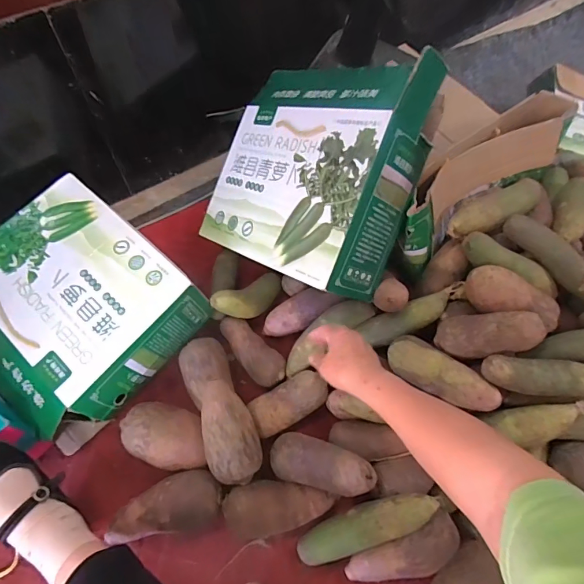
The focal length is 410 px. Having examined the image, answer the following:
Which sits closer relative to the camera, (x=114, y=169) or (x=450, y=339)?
(x=450, y=339)

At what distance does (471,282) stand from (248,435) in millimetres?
436

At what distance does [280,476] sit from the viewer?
0.652 meters

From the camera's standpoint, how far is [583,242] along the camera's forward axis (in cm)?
77.3

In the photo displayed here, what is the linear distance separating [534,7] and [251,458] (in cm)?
166.9

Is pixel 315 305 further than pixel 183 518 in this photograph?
Yes

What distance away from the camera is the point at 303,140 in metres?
0.688

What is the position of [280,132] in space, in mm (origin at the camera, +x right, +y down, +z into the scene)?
(-21, -283, 732)

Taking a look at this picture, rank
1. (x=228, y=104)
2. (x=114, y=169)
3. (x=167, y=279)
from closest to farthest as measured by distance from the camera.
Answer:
(x=167, y=279) < (x=114, y=169) < (x=228, y=104)

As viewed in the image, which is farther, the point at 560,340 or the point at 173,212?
the point at 173,212

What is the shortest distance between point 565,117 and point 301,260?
58.4 cm

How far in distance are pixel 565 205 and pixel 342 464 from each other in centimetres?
60.6

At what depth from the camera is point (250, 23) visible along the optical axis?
3.354ft

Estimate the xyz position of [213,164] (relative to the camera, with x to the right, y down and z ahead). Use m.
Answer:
(-0.191, -0.309, 0.999)

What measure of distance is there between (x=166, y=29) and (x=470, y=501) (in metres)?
1.043

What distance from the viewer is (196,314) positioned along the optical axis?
734mm

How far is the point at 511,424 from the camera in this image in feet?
1.993

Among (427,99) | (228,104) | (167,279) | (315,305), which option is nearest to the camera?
(427,99)

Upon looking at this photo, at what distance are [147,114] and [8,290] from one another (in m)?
0.440

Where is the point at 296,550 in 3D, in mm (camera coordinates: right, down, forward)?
(7, 399, 637)

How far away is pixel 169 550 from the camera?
0.639 meters

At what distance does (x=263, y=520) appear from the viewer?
609mm

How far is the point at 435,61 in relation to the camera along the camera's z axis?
22.29 inches
